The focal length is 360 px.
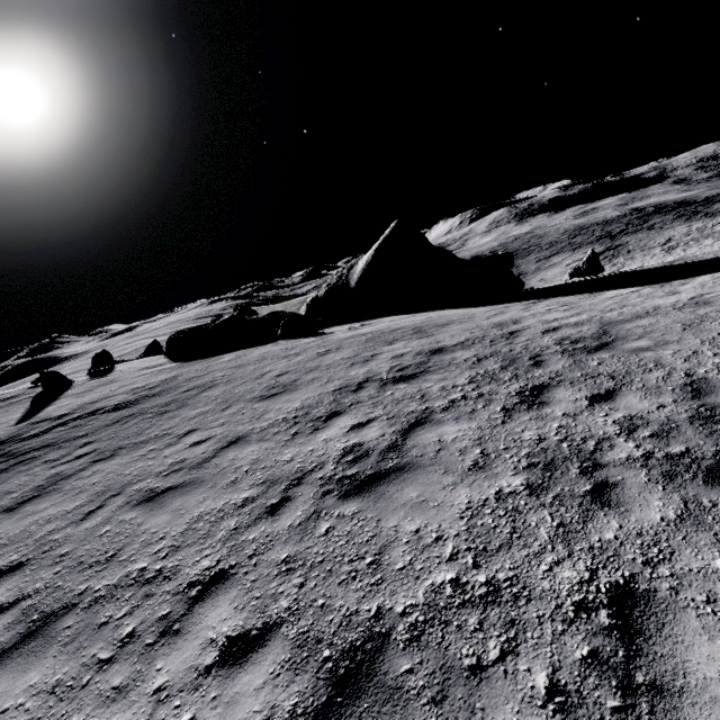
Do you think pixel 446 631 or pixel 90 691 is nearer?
pixel 446 631

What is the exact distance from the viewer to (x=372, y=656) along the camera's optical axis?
298 centimetres

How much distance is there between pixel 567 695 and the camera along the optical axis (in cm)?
240

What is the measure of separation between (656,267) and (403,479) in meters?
17.6

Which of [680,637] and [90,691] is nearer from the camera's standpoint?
[680,637]

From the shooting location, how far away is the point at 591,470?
4.23m

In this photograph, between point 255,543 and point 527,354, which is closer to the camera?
point 255,543

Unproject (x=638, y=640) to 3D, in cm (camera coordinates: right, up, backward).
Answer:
(199, -201, -257)

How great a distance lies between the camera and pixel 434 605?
3234mm

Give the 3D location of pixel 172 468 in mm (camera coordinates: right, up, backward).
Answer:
(-3925, -2275, -7543)

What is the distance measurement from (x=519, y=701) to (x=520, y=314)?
1198 cm

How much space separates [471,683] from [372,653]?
81 cm

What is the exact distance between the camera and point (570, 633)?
273cm

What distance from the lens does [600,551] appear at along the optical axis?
3.27m

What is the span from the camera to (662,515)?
3.44 meters

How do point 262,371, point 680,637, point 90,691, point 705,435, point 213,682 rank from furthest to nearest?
point 262,371
point 705,435
point 90,691
point 213,682
point 680,637

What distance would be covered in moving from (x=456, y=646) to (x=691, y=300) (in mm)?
9939

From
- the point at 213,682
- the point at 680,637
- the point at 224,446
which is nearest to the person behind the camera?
the point at 680,637

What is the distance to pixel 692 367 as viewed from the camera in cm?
577

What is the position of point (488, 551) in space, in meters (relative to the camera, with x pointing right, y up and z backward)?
(1.29, -1.92, -3.60)

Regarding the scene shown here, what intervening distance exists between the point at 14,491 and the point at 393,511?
10.0m

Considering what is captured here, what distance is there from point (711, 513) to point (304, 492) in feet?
15.2

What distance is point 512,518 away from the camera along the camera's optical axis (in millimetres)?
3908
